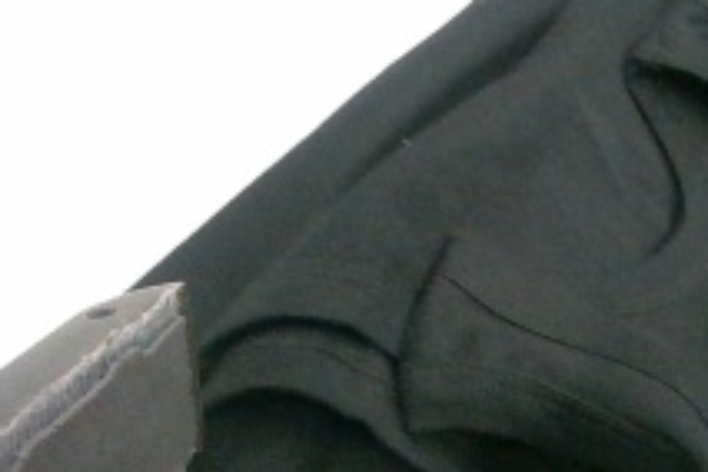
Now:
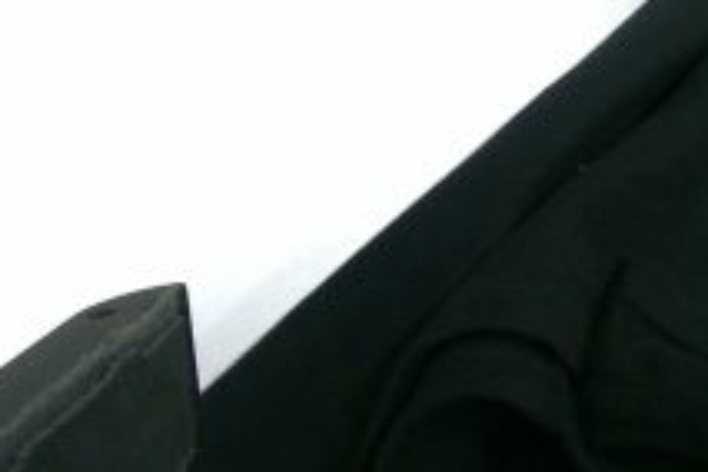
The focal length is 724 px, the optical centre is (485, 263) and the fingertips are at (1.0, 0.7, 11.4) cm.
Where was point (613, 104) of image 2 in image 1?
[457, 72]
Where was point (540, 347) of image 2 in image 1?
[345, 332]
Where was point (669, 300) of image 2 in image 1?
[497, 274]
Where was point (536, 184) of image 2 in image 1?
[370, 160]
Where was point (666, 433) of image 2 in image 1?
[484, 413]
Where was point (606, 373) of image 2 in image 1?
[423, 356]
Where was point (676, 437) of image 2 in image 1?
[495, 416]
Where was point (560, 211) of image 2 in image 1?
[377, 187]
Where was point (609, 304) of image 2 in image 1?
[432, 282]
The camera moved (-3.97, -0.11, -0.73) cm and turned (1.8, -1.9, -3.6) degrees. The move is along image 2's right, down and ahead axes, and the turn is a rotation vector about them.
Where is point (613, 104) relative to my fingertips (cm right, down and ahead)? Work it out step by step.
Match in image 1: (457, 72)
Lens distortion: small
Without the rotation = (457, 72) rotated by (-1.8, 1.9, 3.6) degrees = (492, 96)
Parallax in x = 492 - 613 = -121 px
Pixels from centre = 492 - 485 = 7 px
Depth = (focal length * move right - pixels from centre * move ahead) / parallax = (724 * (-3.97) - 7 * (-0.73)) / (-121) = (-2874.28 - (-5.11)) / (-121) = -2869.17 / (-121) = 23.7 cm
Right of the camera = (x - centre x) * depth / focal length = (613 - 485) * 23.7 / 724 = 4.2 cm
Down from the camera = (y - centre y) * depth / focal length = (104 - 263) * 23.7 / 724 = -5.2 cm
Offset = (right, down, depth) - fingertips = (4.2, -5.2, 23.7) - (1.0, 0.7, 11.4) = (3.2, -5.9, 12.3) cm
Is that point where the fingertips would close? no
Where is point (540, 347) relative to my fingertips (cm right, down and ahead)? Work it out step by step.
Match in image 1: (345, 332)
Lens distortion: small
Without the rotation = (345, 332) rotated by (-1.8, 1.9, 3.6) degrees = (365, 346)
Parallax in x = 365 - 540 = -175 px
Pixels from centre = 365 - 485 = -120 px
Depth = (focal length * move right - pixels from centre * move ahead) / parallax = (724 * (-3.97) - (-120) * (-0.73)) / (-175) = (-2874.28 - 87.6) / (-175) = -2961.88 / (-175) = 16.9 cm
Right of the camera = (x - centre x) * depth / focal length = (540 - 485) * 16.9 / 724 = 1.3 cm
Down from the camera = (y - centre y) * depth / focal length = (347 - 263) * 16.9 / 724 = 2.0 cm
Offset = (right, down, depth) - fingertips = (1.3, 2.0, 16.9) - (1.0, 0.7, 11.4) = (0.3, 1.3, 5.5) cm
Is that point where the fingertips would close? no
